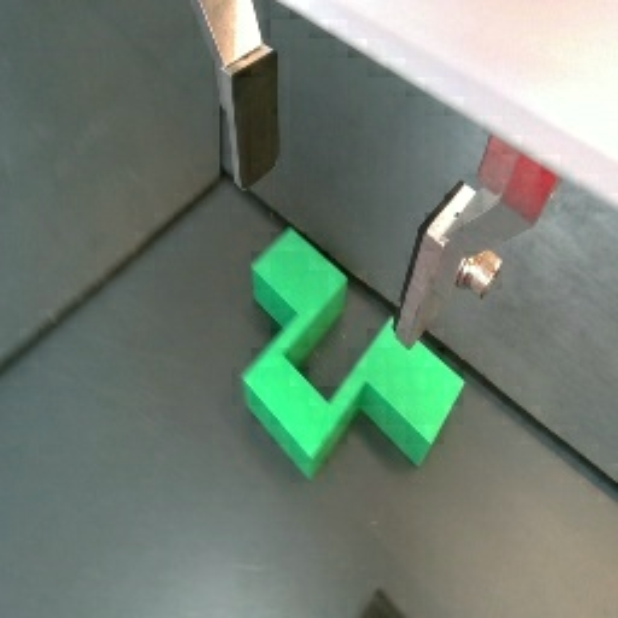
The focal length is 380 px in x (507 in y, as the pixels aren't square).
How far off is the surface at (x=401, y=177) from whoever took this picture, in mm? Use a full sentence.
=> Relative to the camera, the surface at (x=401, y=177) sits at a depth of 306 mm.
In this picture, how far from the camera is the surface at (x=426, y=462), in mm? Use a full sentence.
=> The surface at (x=426, y=462) sits 257 mm from the camera.
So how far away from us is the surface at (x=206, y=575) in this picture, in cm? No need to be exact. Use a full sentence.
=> From the viewpoint of this photo, the surface at (x=206, y=575) is 22 cm away.
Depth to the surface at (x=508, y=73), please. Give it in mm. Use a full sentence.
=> The distance from the camera to the surface at (x=508, y=73) is 63 mm.
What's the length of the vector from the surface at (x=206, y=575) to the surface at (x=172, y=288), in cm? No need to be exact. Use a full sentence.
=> A straight line from the surface at (x=206, y=575) to the surface at (x=172, y=288) would be 17 cm long.
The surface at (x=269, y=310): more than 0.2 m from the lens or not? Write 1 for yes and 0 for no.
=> 1
